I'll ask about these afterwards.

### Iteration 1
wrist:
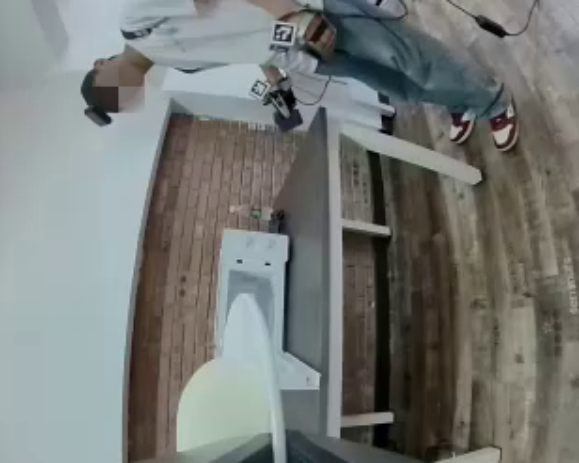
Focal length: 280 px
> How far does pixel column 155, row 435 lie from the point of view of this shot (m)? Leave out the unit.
1.09

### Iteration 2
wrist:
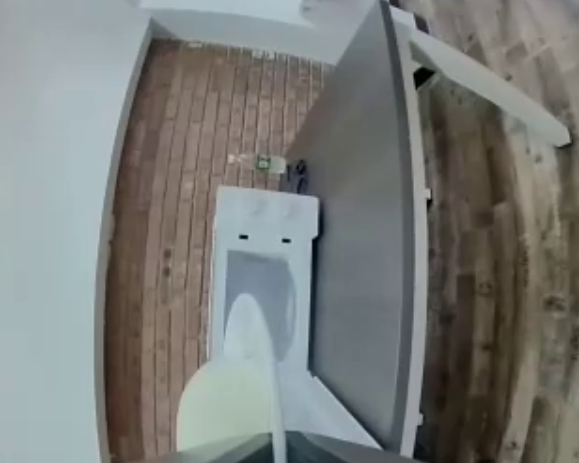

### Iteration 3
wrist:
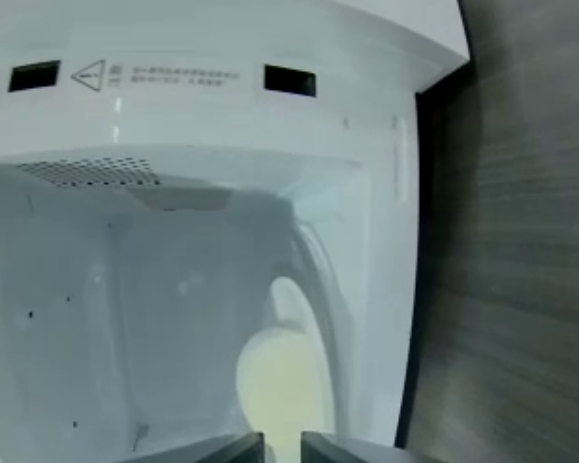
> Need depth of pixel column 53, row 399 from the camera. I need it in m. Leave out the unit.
0.17
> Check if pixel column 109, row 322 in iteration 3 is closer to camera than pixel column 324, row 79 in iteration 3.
no
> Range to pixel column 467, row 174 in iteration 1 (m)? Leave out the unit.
1.11
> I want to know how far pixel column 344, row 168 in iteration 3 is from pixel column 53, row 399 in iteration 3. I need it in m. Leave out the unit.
0.28
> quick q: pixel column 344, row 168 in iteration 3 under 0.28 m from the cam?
yes
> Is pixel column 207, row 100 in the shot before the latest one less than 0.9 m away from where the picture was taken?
no
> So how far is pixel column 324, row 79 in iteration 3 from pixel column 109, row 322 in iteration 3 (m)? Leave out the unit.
0.32
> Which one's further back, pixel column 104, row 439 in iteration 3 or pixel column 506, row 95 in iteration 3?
pixel column 104, row 439 in iteration 3
